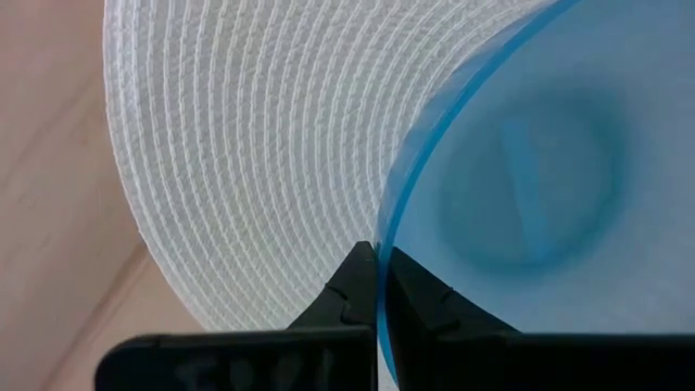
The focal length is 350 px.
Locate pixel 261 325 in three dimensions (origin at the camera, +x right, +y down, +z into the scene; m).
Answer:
(-0.046, 0.065, 0.180)

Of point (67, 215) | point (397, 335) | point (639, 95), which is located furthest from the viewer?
point (67, 215)

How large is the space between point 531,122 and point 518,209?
41mm

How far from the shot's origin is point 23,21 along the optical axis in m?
0.126

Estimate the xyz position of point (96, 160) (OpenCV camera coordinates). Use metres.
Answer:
(-0.106, -0.016, 0.146)

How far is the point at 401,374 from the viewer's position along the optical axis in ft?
0.266

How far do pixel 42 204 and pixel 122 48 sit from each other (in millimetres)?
78

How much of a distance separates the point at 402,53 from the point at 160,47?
0.305 ft

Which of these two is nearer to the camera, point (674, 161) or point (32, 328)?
point (674, 161)

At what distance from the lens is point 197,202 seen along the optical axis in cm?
15.4

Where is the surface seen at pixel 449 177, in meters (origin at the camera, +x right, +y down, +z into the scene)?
(0.042, -0.009, 0.151)

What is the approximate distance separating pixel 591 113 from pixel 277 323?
0.566 feet

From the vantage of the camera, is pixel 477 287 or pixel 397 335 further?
pixel 477 287

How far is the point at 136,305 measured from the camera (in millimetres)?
172

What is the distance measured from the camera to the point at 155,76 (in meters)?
0.135

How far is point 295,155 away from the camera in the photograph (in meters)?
0.151

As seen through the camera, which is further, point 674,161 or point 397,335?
point 674,161

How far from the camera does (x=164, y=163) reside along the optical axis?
0.481ft

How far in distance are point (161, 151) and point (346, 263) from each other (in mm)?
101

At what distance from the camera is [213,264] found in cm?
16.5

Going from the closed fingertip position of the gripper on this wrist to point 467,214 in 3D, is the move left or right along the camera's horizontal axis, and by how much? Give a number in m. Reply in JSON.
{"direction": "right", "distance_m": 0.044}

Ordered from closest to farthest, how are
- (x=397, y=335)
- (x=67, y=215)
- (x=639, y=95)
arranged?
(x=397, y=335) < (x=639, y=95) < (x=67, y=215)

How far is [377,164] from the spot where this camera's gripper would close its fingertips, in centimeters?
5.8

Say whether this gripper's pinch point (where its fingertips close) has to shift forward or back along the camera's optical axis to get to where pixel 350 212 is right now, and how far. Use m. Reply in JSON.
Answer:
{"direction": "forward", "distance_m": 0.053}

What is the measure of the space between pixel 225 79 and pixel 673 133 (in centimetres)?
18.0

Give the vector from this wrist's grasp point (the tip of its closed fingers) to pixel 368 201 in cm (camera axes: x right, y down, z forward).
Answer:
(-0.2, -1.8, 5.2)

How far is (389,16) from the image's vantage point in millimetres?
135
